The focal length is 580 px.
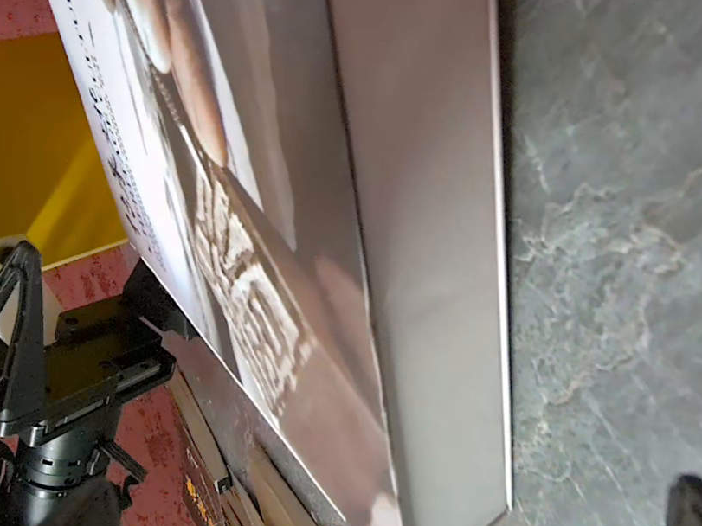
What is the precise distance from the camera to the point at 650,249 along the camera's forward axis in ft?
0.36

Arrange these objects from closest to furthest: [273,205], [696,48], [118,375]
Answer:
[696,48] < [273,205] < [118,375]

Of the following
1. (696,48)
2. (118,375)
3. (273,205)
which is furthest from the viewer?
(118,375)

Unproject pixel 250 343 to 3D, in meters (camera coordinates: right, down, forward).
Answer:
(-0.035, 0.025, 0.214)

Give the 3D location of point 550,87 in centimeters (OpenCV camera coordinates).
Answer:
(4.2, -3.4, 11.6)

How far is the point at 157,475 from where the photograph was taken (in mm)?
843

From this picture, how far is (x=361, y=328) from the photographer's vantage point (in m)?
0.12

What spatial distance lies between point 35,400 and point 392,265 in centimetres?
27.9

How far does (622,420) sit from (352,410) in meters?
0.06

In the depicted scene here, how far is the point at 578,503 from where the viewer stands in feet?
0.51

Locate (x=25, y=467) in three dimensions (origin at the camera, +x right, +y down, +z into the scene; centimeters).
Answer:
(-20.1, 11.6, 39.3)

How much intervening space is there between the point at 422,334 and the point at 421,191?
32 mm

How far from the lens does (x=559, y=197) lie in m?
0.12

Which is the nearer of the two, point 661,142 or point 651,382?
point 661,142

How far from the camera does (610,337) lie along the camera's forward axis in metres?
0.13

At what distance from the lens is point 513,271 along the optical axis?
14.6cm

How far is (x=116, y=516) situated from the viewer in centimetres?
10.6

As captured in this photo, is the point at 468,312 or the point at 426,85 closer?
the point at 426,85

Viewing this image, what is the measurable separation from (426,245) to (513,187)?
0.099 feet

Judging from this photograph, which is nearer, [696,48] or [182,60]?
[696,48]

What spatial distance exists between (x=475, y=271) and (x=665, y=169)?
0.05 m

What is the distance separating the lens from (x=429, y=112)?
0.11 meters

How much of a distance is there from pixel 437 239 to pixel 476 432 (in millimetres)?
58
